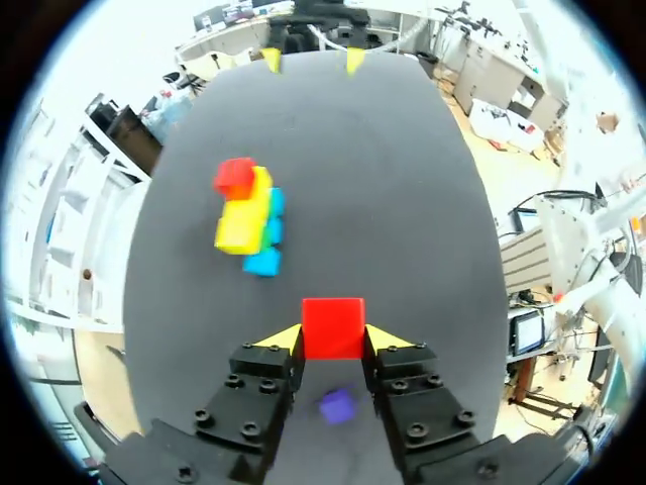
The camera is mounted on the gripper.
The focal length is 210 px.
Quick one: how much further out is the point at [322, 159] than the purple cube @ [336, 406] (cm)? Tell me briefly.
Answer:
The point at [322, 159] sits 13cm further back.
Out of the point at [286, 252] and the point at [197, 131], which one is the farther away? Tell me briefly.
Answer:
The point at [197, 131] sits farther back.
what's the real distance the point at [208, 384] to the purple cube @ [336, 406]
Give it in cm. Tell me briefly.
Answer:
Around 19cm.
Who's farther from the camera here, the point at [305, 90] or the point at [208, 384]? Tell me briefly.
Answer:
Farther: the point at [305, 90]
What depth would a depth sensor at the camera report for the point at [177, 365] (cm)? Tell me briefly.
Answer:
It's roughly 23cm from the lens.
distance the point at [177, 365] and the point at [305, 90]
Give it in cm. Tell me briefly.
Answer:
Roughly 59cm in a straight line.
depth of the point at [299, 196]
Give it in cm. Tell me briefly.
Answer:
The camera is 30cm from the point at [299, 196].
